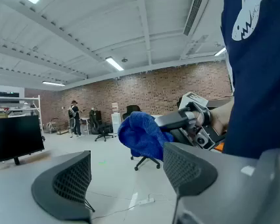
Query: How distant is point 201,63 from the cloth @ 144,134?
A. 5.05m B. 3.14m
Result: A.
Query: Tell me if point 201,55 is farther away than the cloth @ 144,134.
A. No B. Yes
Result: B.
Query: Length of the straight line joining point 123,150 and point 103,162?
A. 1.25m B. 0.67m
Result: B.
Query: How far does point 88,24 lie from the point of view of this shot?
A. 5.70m B. 0.68m C. 2.81m D. 1.39m
Result: D.
Query: Give me the depth of point 123,150.
A. 0.72m B. 1.37m C. 4.86m D. 2.58m
Result: D.
Query: Depth reading at point 201,63?
A. 2.64m B. 1.26m C. 1.82m D. 3.81m
Result: D.
Query: Using depth, how far is point 201,55 from point 133,173?
A. 4.68m B. 2.32m C. 1.15m
Result: A.
